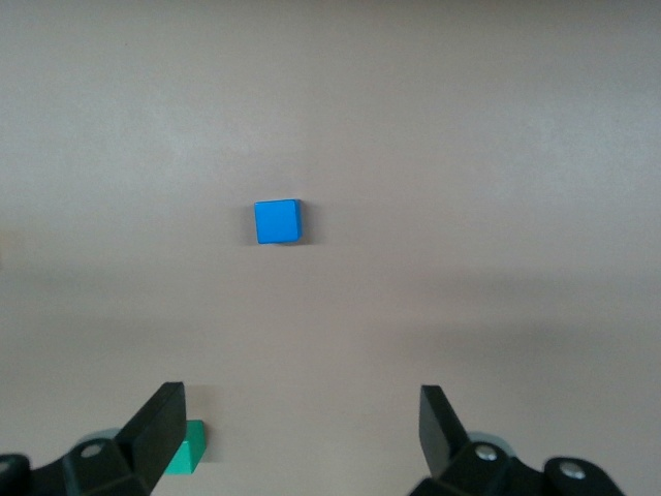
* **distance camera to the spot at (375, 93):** 0.50 metres.
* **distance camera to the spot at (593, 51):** 0.48 metres.
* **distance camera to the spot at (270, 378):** 0.56 metres.
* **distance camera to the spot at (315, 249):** 0.53 metres.
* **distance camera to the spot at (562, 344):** 0.54 metres.
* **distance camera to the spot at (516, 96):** 0.49 metres.
